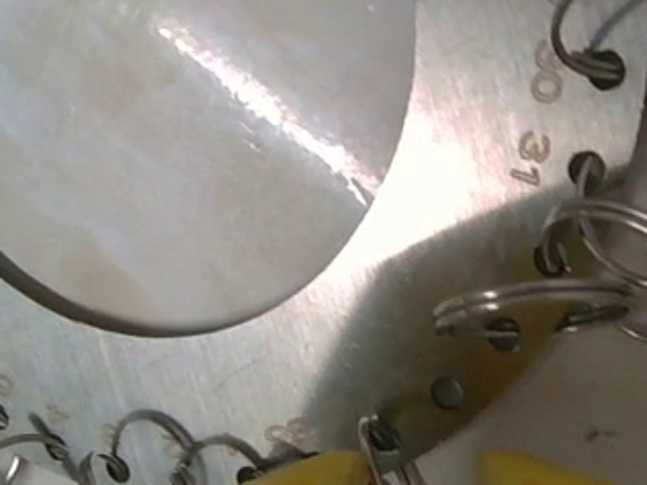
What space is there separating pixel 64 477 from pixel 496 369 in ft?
0.250

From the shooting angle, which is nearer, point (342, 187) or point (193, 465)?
point (342, 187)

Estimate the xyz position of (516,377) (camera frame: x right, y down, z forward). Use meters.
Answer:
(0.024, 0.017, 0.099)

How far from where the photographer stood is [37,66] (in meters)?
0.120

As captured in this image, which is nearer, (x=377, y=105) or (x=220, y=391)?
(x=377, y=105)

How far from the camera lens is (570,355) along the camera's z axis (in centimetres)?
9.8

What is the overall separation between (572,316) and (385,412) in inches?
1.14

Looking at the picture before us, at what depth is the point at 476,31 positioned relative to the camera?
0.302 ft

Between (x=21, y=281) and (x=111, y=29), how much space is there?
0.141 ft

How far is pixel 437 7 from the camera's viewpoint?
93 millimetres

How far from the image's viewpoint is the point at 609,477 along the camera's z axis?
100 mm

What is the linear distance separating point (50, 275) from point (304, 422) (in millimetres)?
45

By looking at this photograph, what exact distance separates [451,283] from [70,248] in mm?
59

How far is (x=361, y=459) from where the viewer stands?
9.9cm

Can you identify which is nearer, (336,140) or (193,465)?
(336,140)

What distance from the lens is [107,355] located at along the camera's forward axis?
0.127 m

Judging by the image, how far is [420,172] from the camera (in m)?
0.098

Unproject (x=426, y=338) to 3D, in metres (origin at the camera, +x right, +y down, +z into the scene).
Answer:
(0.013, 0.012, 0.103)

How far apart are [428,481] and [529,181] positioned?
44mm

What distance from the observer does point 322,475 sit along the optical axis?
3.35 inches

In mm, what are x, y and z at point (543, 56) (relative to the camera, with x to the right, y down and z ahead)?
(25, -21, 89)
